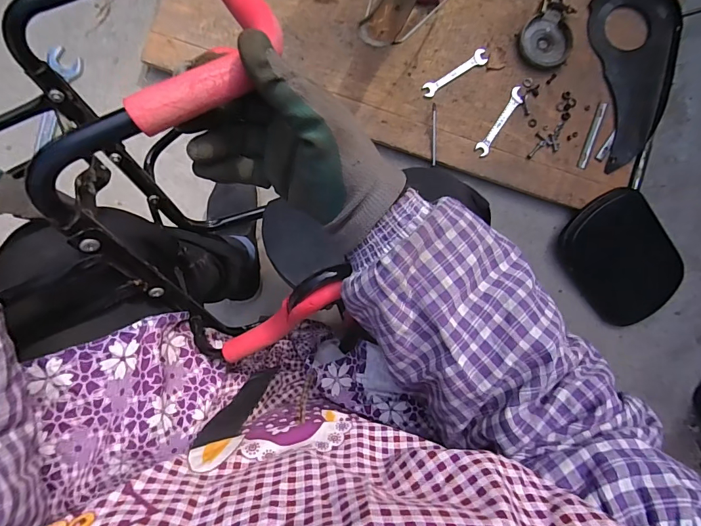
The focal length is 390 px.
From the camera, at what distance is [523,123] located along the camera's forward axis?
757 millimetres

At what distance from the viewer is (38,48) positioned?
2.539ft

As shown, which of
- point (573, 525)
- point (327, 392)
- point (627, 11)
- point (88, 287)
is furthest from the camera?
point (627, 11)

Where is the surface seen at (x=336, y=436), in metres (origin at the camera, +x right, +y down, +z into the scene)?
(-0.008, 0.107, 0.250)

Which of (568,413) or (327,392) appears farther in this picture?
(327,392)

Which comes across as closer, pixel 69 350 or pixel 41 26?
pixel 69 350

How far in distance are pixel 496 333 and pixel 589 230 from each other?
636 mm

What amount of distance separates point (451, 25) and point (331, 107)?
67.9 centimetres

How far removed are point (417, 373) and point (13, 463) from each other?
0.882 feet

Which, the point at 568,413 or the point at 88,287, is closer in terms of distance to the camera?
the point at 568,413

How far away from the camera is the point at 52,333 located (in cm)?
33.0

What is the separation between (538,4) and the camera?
0.737m

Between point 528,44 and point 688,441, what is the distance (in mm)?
956

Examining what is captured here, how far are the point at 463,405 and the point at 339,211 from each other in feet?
0.521

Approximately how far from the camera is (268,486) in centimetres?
19.7

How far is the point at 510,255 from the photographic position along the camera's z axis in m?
0.279

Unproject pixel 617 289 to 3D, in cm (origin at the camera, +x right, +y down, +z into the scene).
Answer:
(57.1, 5.5, 79.2)

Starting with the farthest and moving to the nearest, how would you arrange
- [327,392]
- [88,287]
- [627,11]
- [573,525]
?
[627,11] → [327,392] → [88,287] → [573,525]

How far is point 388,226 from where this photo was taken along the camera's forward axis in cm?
26.7

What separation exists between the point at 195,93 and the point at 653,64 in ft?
3.033

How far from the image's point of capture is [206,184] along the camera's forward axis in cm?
81.9

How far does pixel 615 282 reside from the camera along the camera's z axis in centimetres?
79.1

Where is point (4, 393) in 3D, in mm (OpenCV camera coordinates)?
(-217, 82, 268)
